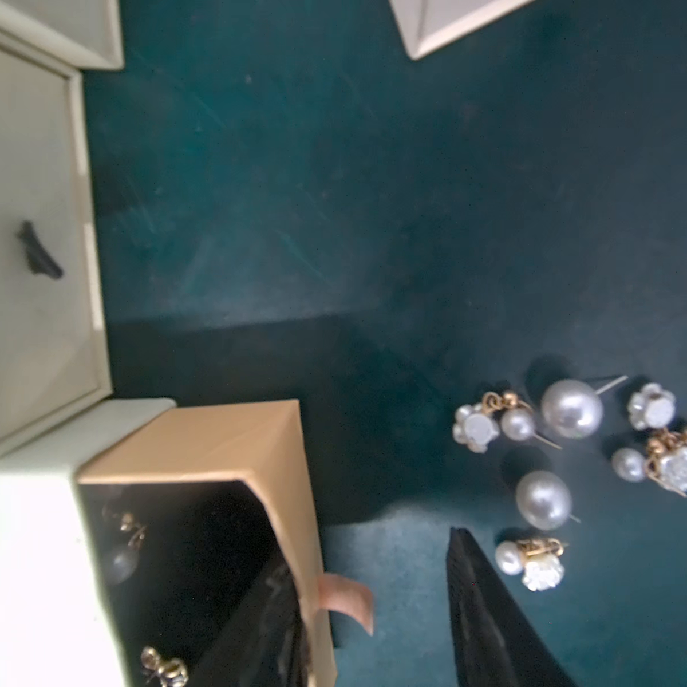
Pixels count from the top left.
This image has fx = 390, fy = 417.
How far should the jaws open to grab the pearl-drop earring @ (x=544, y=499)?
about 1.4 cm
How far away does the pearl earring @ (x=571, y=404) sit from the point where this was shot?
about 9.5 cm
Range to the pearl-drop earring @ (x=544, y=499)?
about 10.0 cm
